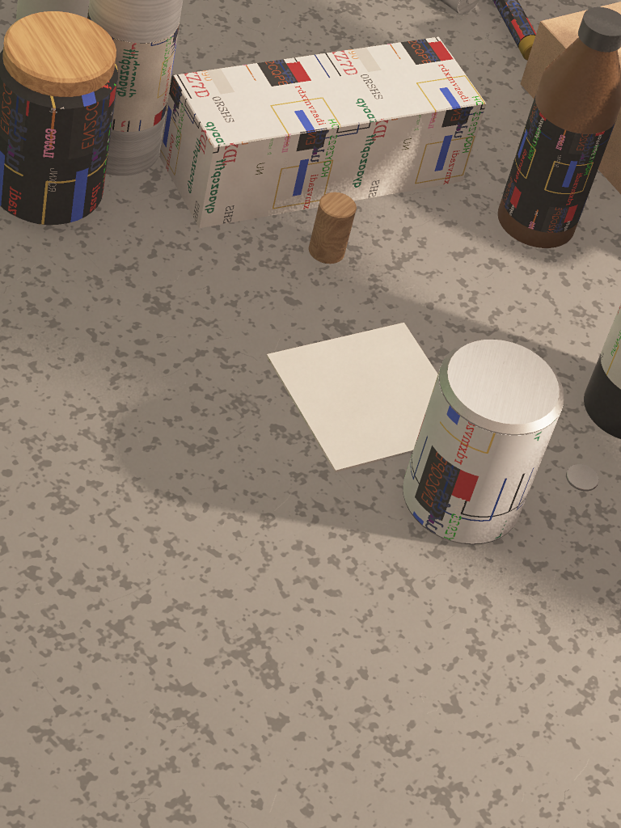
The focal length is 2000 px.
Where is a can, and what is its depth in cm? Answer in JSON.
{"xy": [482, 441], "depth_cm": 113.5}
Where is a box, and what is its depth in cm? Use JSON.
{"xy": [318, 129], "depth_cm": 132.8}
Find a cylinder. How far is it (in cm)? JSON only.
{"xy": [332, 227], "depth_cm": 132.6}
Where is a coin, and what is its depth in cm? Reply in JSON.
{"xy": [582, 477], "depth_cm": 125.8}
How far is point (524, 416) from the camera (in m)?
1.134
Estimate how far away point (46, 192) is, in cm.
129.9
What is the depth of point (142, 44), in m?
1.291
